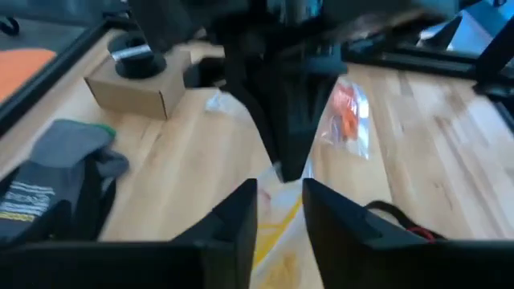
The move that takes the tool tip to the small cardboard box seen at (133, 84), in its own frame, is 17 centimetres to the left, 2 centimetres up and 25 centimetres forward.
